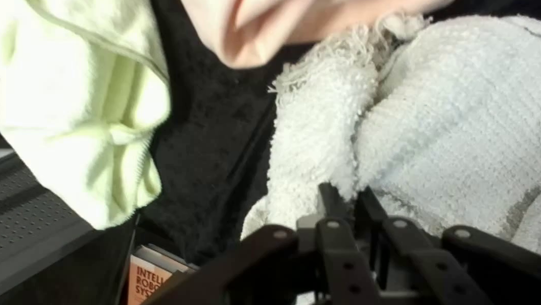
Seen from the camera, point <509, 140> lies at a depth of 6.4 inches.
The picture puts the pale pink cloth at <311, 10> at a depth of 6.7 inches.
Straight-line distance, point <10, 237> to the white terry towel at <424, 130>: 44.6 inches.
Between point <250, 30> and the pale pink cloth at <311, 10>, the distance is 1.2 inches.
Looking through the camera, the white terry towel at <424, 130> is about 6.2 inches away.
